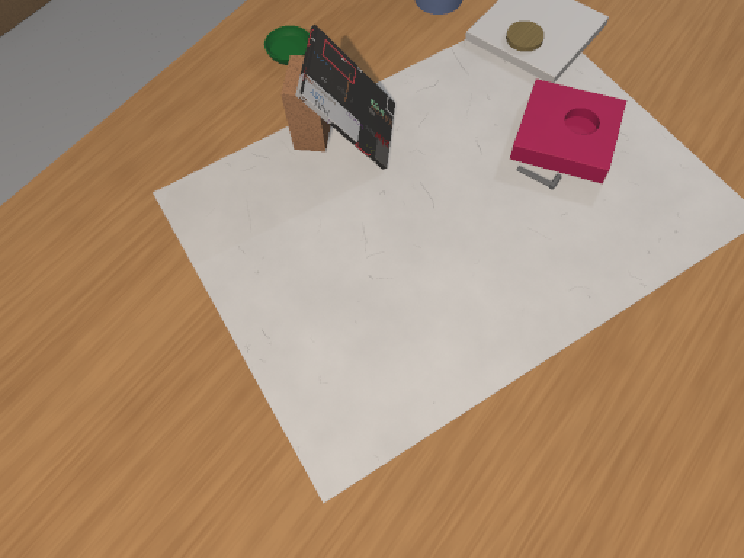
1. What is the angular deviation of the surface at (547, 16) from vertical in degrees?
Roughly 89 deg.
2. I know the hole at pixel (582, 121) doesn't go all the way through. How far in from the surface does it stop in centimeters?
Roughly 1.2 cm.
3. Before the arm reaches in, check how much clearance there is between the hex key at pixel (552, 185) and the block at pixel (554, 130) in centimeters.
Roughly 0.5 cm.
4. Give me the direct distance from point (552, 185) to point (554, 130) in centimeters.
Roughly 5.4 cm.
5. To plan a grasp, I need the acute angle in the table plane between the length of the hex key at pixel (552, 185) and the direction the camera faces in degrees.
Roughly 51 deg.
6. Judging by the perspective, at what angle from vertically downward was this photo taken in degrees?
Roughly 27 deg.
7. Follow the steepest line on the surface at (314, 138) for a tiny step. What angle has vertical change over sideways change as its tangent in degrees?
Roughly 90 deg.
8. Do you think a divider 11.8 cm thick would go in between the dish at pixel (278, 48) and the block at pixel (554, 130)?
Yes.
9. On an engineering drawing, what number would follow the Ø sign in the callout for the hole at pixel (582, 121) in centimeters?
Roughly 3.3 cm.
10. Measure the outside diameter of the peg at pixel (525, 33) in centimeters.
Roughly 3.9 cm.
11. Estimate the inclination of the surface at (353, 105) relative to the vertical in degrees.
Roughly 37 deg.
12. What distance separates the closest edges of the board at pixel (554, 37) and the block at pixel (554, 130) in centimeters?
Roughly 1.8 cm.
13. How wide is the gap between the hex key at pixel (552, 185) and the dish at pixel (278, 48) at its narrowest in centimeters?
Roughly 25.6 cm.
